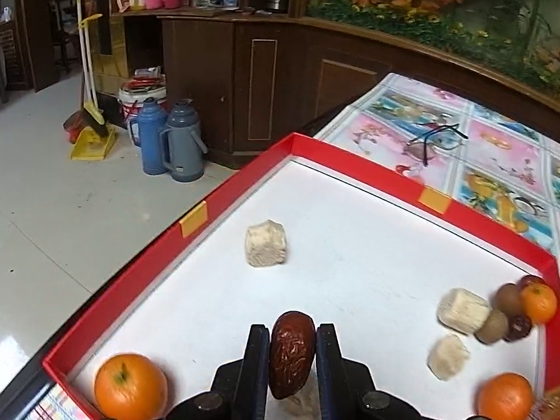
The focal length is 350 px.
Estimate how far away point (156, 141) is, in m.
1.41
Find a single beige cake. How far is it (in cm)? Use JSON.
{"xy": [266, 244], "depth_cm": 20.3}
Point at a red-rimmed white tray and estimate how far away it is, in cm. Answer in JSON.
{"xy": [486, 233], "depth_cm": 25.4}
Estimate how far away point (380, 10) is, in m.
1.03
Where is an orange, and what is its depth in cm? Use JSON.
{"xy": [129, 388], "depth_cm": 12.4}
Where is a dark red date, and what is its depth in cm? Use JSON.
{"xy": [292, 359], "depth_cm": 11.5}
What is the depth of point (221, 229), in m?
0.23
